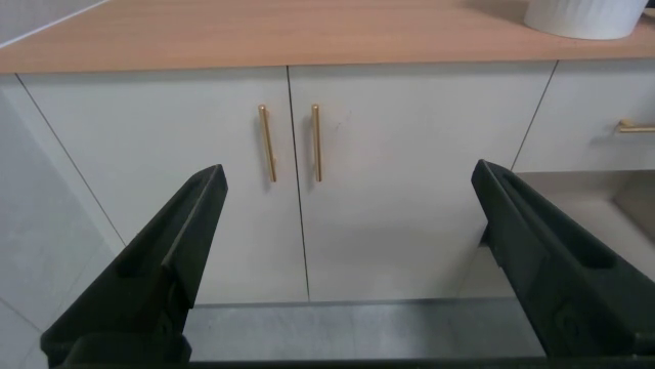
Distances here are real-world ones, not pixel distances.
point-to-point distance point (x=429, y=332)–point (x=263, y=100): 0.80 meters
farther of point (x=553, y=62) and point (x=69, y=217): point (x=69, y=217)
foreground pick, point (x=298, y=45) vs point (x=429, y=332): point (x=298, y=45)
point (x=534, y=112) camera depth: 0.53 meters
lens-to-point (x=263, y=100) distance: 0.50 meters
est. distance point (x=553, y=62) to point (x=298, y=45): 0.37 meters
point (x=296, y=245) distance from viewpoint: 0.73 meters
